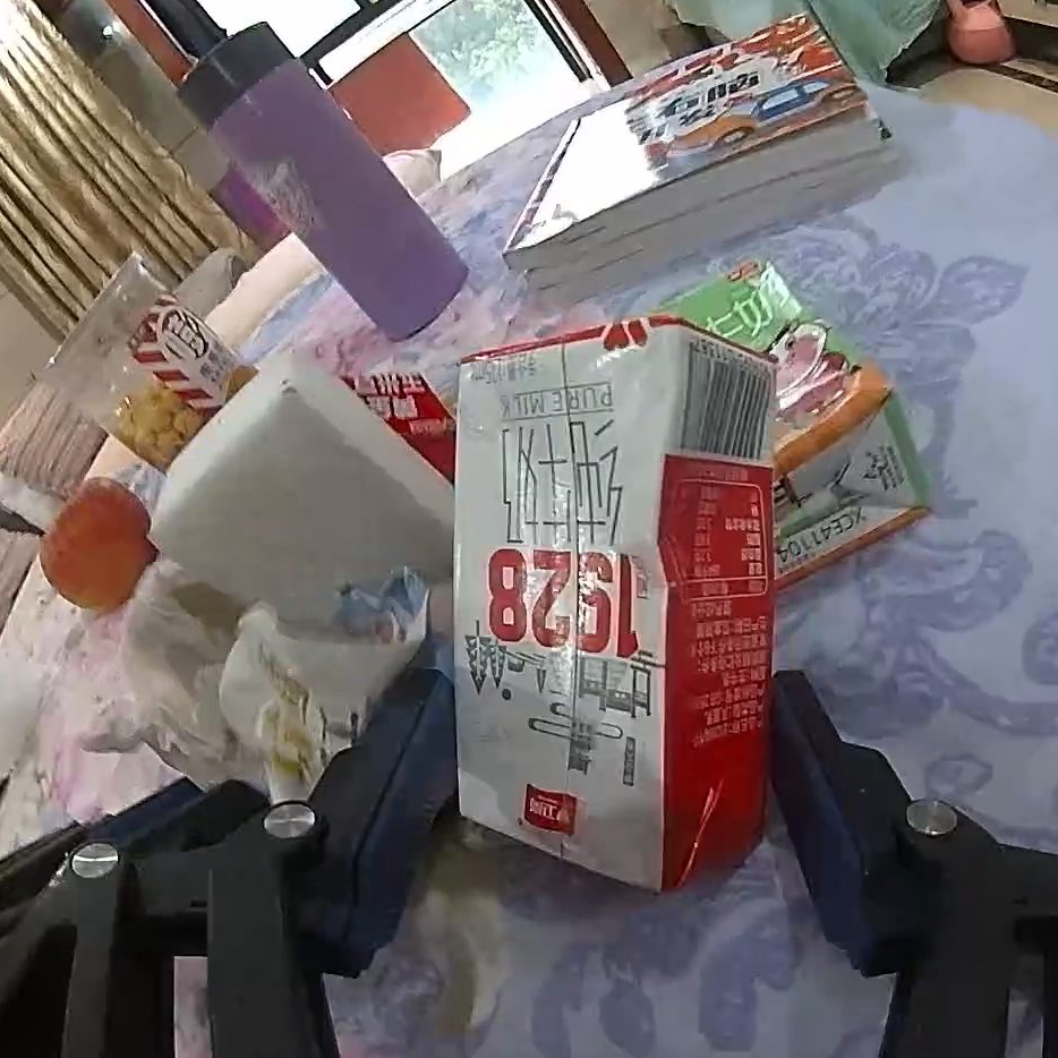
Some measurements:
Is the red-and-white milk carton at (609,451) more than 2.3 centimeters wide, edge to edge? Yes
